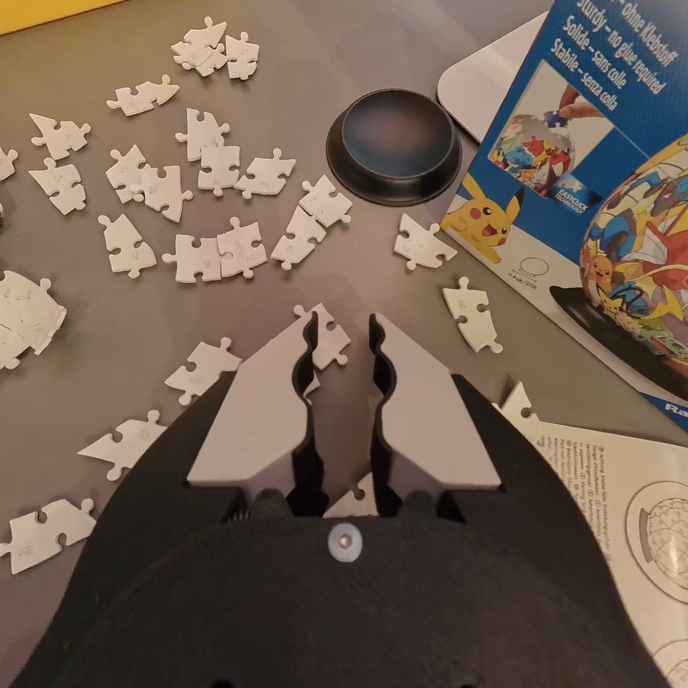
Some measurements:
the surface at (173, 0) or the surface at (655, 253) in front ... The surface at (655, 253).
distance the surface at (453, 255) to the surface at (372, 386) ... 9.5cm.
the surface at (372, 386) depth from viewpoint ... 15.8cm.
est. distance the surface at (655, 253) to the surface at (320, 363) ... 14.5cm.
